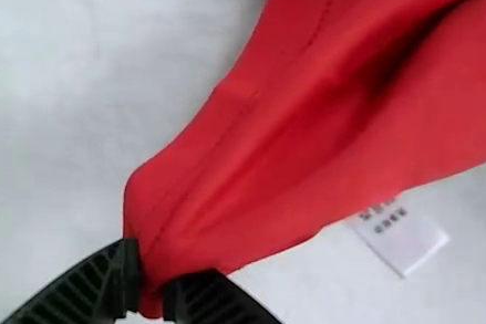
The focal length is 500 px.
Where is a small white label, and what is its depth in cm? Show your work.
Location: (399, 234)
Endpoints: (376, 254), (416, 213)
Span in pixels = √((416 - 376)² + (254 - 213)²) = 57 px
True span ≈ 2.0 cm
Distance = focal length · true span / span in pixels = 500 · 2.0 / 57 = 17.5 cm
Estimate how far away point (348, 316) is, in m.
0.189
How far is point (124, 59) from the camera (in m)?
0.186
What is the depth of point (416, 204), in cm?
17.8
